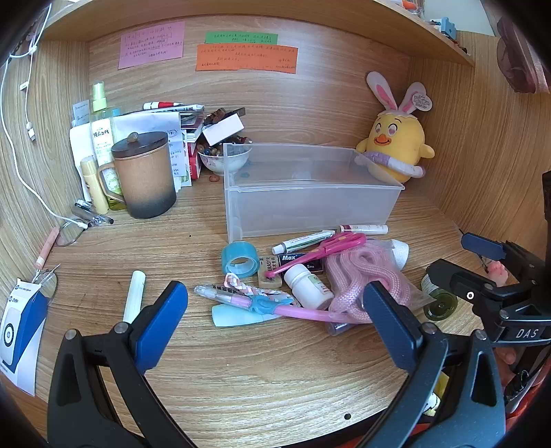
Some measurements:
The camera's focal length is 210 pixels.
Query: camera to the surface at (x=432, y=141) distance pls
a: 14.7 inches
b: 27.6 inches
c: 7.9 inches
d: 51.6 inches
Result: a
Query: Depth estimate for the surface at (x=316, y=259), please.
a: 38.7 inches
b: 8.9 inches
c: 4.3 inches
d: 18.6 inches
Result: b
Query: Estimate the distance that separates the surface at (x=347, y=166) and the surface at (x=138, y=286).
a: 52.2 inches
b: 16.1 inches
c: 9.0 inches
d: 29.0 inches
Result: b
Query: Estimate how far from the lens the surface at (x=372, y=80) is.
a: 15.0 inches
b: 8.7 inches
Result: a
